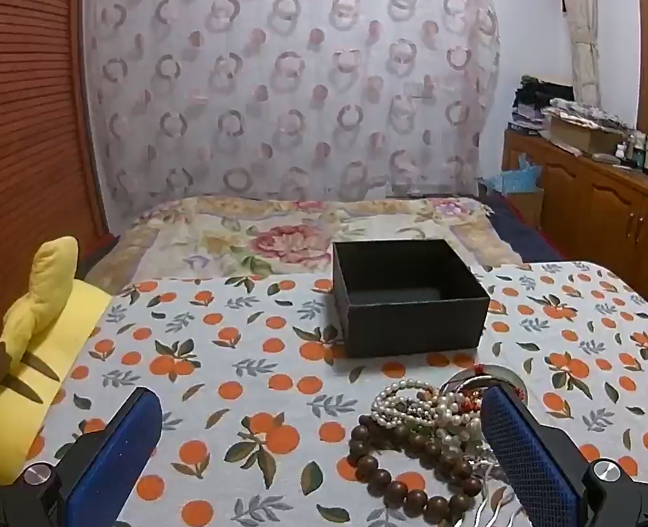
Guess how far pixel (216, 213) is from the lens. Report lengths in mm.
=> ~1407 mm
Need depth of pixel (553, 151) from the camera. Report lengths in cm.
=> ~175.6 cm
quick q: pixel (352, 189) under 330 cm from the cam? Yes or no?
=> Yes
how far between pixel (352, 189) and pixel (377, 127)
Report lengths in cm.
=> ~39.0 cm
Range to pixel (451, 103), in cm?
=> ~206.4 cm
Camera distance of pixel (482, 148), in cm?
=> ~224.8 cm
